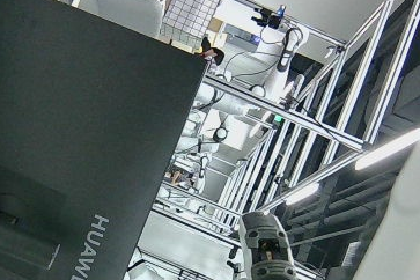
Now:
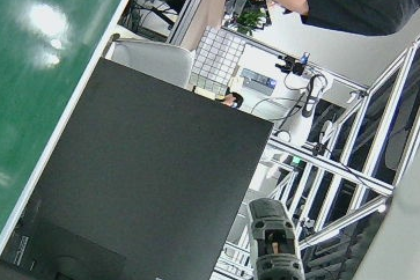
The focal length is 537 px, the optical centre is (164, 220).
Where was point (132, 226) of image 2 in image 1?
[72, 164]
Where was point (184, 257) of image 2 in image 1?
[123, 194]
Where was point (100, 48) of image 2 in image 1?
out of view
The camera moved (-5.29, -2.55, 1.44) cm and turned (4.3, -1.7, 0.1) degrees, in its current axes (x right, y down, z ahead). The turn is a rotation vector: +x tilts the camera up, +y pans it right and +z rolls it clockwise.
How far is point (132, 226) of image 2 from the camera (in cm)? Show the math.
Match in image 1: (72, 164)
Lens distortion: small
With the camera's turn undone = (72, 164) rotated by (-4.3, 1.7, -0.1) degrees = (89, 205)
Shift in x = 89 − 132 = -43 px
Pixels from centre = 89 − 164 = -75 px
Depth = (focal length × move right − pixels from centre × move ahead) / shift = (537 × (-5.29) − (-75) × 1.44) / (-43) = (-2840.73 − (-108)) / (-43) = -2732.73 / (-43) = 63.6 cm
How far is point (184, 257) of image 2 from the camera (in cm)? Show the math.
Match in image 1: (123, 194)
Lens distortion: small
With the camera's turn undone = (123, 194) rotated by (-4.3, 1.7, -0.1) degrees = (139, 234)
Shift in x = 139 − 184 = -45 px
Pixels from centre = 139 − 164 = -25 px
Depth = (focal length × move right − pixels from centre × move ahead) / shift = (537 × (-5.29) − (-25) × 1.44) / (-45) = (-2840.73 − (-36)) / (-45) = -2804.73 / (-45) = 62.3 cm
